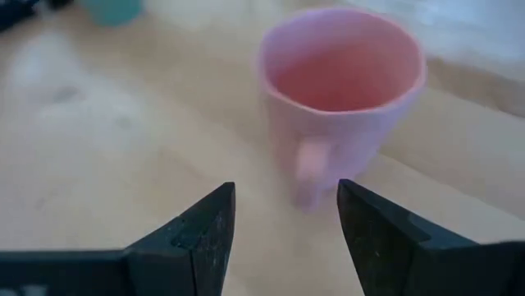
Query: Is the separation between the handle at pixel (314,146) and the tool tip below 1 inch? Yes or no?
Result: no
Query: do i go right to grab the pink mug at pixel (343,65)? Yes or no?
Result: yes
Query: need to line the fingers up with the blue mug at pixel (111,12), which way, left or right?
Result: left
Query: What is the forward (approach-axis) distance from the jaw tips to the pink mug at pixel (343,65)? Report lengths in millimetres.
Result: roughly 99 millimetres
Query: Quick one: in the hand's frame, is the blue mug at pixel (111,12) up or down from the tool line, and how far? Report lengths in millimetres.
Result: up 100 millimetres
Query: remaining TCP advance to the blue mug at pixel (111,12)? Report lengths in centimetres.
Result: roughly 29.5 centimetres
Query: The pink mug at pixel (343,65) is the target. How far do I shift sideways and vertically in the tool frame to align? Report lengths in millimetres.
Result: right 47 millimetres and up 44 millimetres
